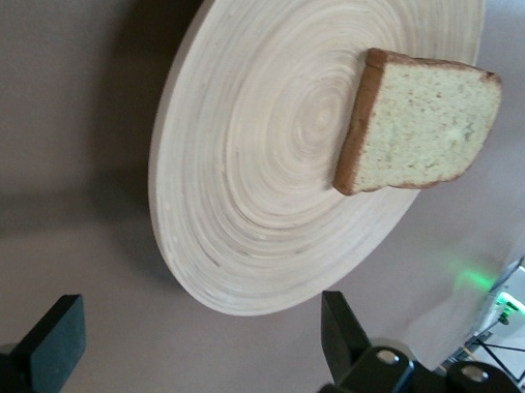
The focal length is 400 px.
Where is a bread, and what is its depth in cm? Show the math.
Pixel: (424, 116)
Opposite edges: (403, 188), (438, 60)
Size in the image = sqrt((438 - 403)^2 + (188 - 60)^2) = 133 px
Real size ≈ 11.0 cm
Distance = focal length * real size / size in the image = 400 * 11.0 / 133 = 33.1 cm
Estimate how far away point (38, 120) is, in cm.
19.0
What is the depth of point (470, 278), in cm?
85.0
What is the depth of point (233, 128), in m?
0.24
